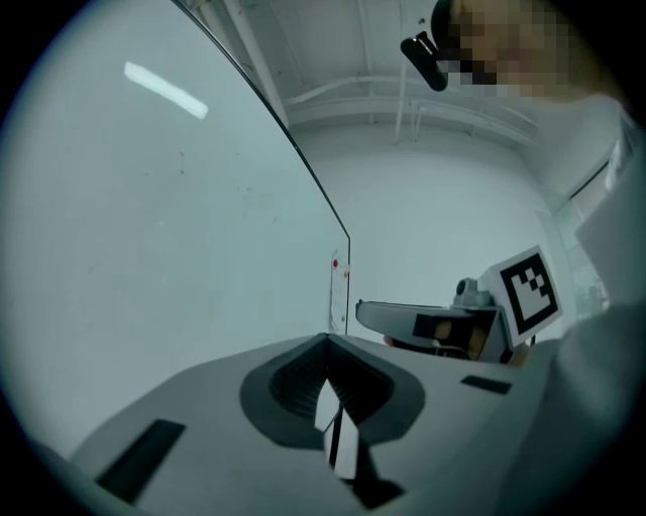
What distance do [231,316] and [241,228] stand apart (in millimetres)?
123

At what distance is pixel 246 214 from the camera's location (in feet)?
0.691

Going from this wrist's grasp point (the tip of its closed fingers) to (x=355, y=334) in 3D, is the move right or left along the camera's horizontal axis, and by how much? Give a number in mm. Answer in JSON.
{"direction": "right", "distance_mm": 182}

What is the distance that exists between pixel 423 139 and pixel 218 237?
220.0 centimetres

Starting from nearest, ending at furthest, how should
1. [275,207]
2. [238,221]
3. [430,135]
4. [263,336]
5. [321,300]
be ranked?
1. [238,221]
2. [263,336]
3. [275,207]
4. [321,300]
5. [430,135]

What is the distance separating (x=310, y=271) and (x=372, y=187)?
110.0cm

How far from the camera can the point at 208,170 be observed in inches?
5.86

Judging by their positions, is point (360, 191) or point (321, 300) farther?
point (360, 191)

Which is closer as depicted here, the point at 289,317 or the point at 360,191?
the point at 289,317

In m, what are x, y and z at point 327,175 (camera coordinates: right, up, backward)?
(0.036, 0.776, -1.319)

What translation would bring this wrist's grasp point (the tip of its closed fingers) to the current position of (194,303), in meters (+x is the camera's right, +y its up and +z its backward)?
(-0.147, 0.004, -0.022)

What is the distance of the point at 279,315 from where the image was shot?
0.866ft

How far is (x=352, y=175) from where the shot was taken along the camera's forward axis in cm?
126.5

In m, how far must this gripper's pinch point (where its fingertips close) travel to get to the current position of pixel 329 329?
0.421

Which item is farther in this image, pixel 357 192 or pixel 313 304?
pixel 357 192

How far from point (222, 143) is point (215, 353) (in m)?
0.279

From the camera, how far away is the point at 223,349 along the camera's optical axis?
15.4 cm

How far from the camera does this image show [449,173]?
43.31 inches

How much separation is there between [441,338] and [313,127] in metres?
2.471

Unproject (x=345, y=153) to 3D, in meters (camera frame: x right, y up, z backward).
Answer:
(0.230, 1.097, -1.395)

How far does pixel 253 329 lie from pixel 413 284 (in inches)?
37.39

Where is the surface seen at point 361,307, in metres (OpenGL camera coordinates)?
(0.040, -0.051, -0.151)

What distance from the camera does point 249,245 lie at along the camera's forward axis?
0.215 metres

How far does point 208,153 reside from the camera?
0.145 meters

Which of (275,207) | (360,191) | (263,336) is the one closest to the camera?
(263,336)

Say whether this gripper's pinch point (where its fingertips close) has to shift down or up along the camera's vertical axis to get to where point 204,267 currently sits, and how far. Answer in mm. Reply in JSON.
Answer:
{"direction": "up", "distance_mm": 43}

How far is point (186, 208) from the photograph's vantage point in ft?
0.418
